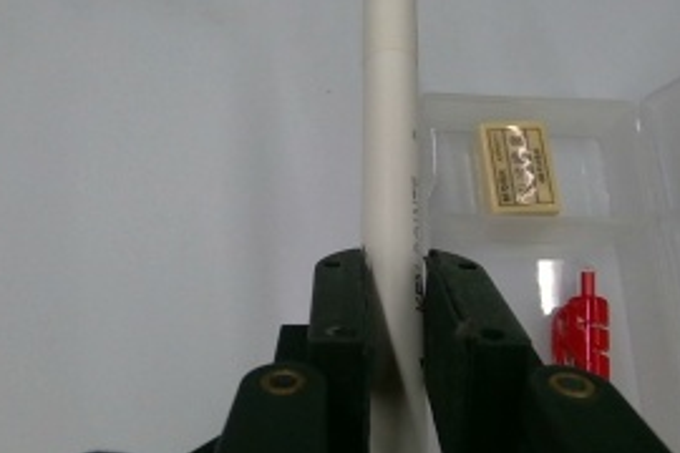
The estimated width of the cream eraser near column 520, row 187 is 2cm.
From the look of it, the cream eraser near column 520, row 187 is 17cm from the camera.
